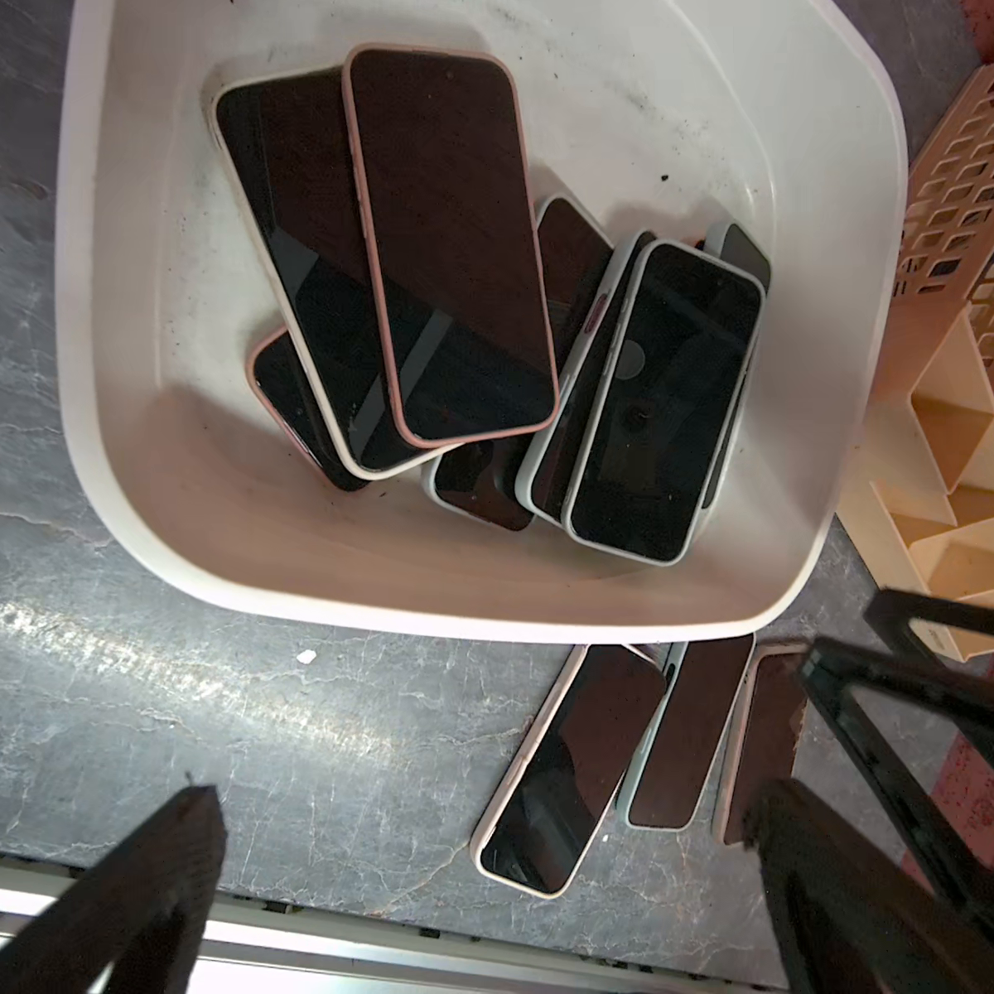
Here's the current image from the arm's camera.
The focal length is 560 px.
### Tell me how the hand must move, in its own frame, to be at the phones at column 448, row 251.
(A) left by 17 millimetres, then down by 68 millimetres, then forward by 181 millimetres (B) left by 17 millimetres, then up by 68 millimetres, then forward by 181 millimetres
B

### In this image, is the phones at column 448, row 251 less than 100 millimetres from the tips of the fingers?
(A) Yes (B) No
B

